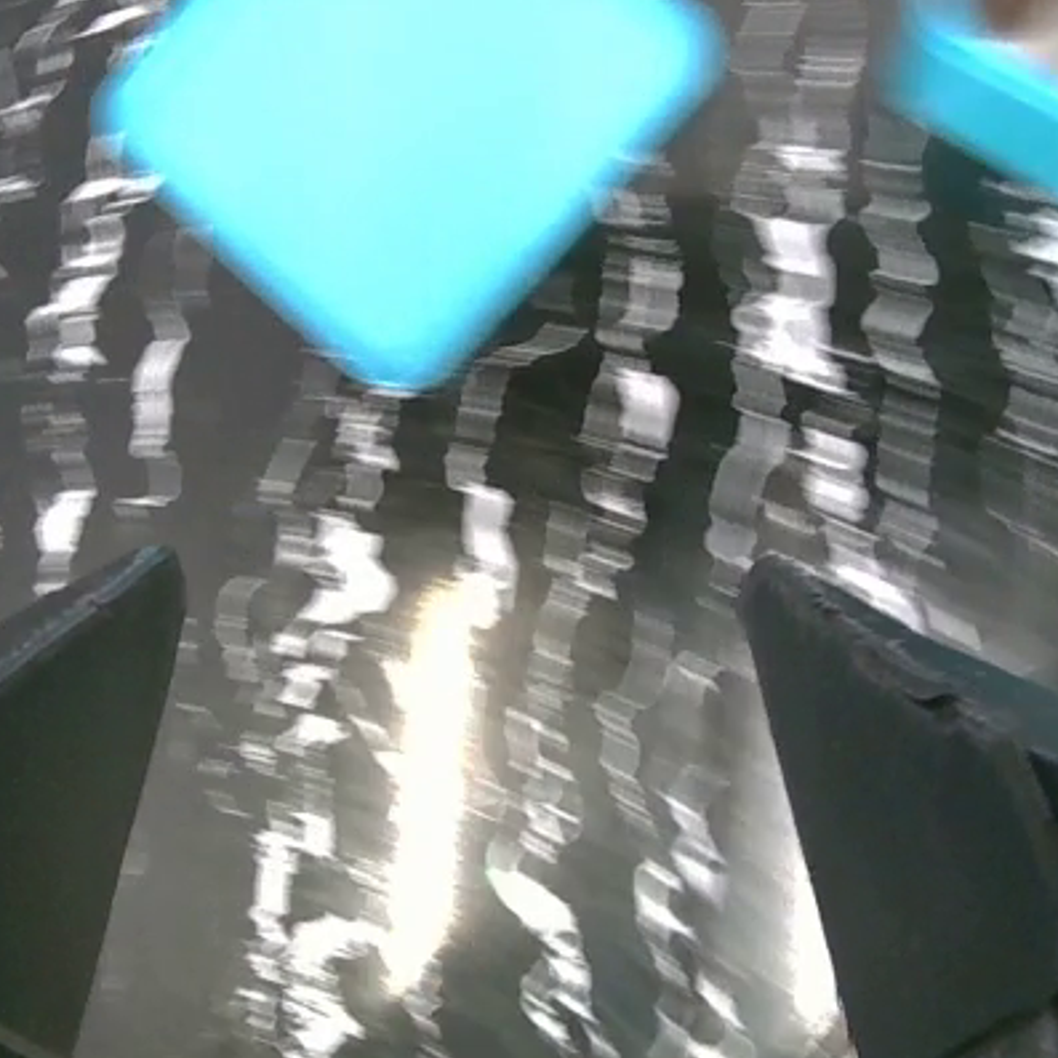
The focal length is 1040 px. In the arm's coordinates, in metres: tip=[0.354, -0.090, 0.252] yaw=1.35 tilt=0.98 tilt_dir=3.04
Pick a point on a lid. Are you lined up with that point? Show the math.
Lid: pixel (406, 78)
Spot straight below the gripper: (583, 564)
Gap right in the picture ≈ -0.069 m
Gap up in the picture ≈ 0.190 m
Picture right, in the arm's axes = (cos(yaw), sin(yaw)) = (cos(1.35), sin(1.35)) = (0.219, 0.976)
Picture up, in the arm's axes = (-sin(yaw), cos(yaw)) = (-0.976, 0.219)
Move = gap right * picture right + gap up * picture up = -0.069 * (0.219, 0.976) + 0.190 * (-0.976, 0.219) = (-0.201, -0.026) m
Goal = tip + move = (0.354, -0.090) + (-0.201, -0.026) = (0.153, -0.116) m
Distance to move = sqrt((-0.201)^2 + (-0.026)^2) = 0.203 m
Lined up (within 0.02 m)? 0.203 >= 0.02, so no
